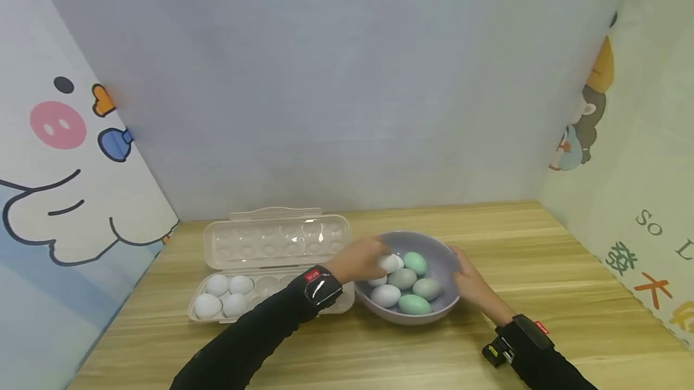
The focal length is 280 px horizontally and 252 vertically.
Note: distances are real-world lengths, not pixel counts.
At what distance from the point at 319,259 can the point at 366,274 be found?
0.545 ft

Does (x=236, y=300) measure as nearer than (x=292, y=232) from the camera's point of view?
Yes

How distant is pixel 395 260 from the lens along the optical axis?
521 millimetres

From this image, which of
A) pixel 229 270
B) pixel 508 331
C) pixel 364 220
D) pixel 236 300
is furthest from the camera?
pixel 364 220

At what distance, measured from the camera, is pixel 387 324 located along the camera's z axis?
1.639 feet

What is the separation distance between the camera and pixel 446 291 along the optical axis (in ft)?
1.742

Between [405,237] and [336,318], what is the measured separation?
22.5cm

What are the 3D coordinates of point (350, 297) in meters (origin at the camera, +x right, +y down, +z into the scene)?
(-0.003, 0.217, 0.534)

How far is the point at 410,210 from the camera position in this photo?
734 millimetres

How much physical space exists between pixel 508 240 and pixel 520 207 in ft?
0.553

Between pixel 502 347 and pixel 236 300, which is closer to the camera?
pixel 502 347

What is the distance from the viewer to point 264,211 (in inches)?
22.86

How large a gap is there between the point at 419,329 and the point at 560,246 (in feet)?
1.312

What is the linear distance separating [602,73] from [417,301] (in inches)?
24.58

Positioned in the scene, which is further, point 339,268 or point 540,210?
point 540,210

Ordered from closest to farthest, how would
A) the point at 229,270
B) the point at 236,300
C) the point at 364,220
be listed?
the point at 236,300, the point at 229,270, the point at 364,220

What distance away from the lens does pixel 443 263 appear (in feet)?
1.798

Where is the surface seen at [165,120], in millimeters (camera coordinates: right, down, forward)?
(-406, -182, 602)

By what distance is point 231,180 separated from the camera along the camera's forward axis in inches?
26.48

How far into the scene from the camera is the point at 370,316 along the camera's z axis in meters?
0.513

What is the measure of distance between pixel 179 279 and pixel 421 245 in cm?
52.2

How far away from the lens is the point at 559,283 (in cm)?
54.4

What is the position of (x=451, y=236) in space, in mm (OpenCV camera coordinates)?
(227, 101, 628)
